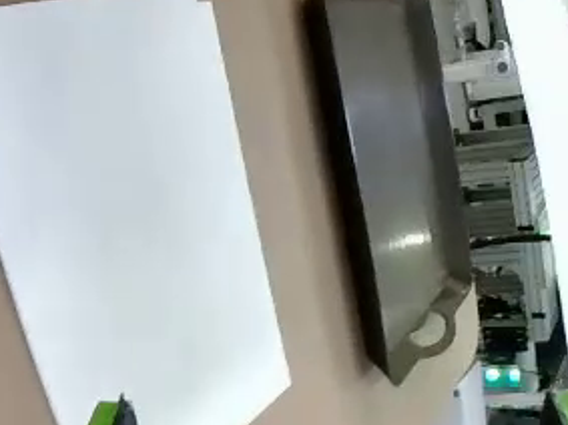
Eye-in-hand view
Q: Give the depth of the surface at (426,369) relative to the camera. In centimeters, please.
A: Approximately 81 centimeters.
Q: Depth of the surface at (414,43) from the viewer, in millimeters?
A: Approximately 830 millimeters.
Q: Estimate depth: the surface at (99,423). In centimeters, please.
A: Approximately 13 centimeters.
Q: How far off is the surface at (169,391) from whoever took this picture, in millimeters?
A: Approximately 437 millimeters.
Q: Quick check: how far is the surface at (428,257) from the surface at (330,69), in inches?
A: Approximately 12 inches.
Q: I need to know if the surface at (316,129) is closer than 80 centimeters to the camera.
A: Yep.
